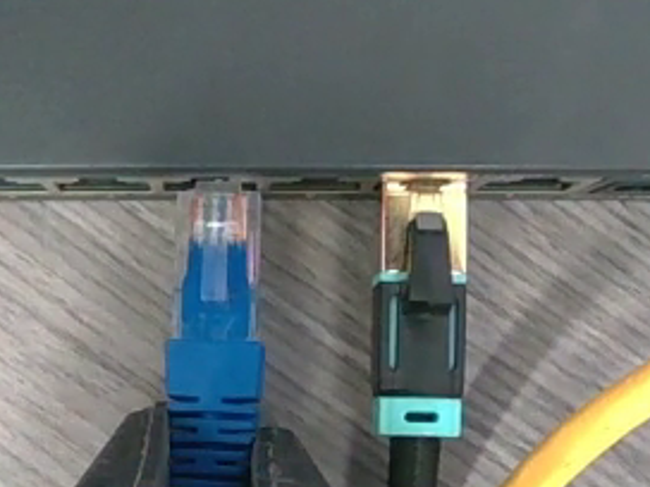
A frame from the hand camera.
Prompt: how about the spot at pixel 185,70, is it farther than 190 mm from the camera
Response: No

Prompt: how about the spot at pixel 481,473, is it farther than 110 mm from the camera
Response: Yes

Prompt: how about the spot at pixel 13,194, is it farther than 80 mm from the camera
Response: Yes

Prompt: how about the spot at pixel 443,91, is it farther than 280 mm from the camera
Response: No

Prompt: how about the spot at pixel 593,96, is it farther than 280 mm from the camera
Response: No

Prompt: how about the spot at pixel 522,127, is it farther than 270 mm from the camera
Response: No

